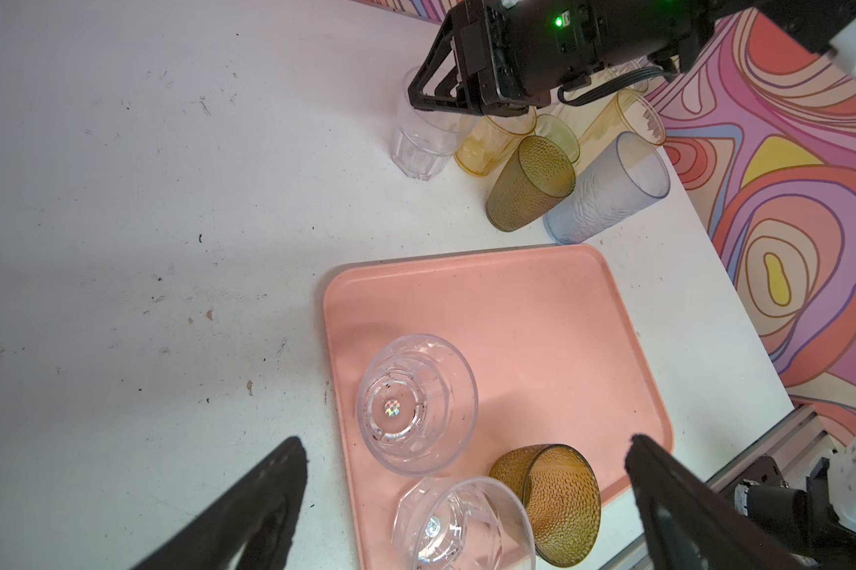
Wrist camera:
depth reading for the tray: 15.6in
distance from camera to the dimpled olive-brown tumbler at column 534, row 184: 13.4in
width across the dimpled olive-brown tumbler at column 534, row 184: 2.8in
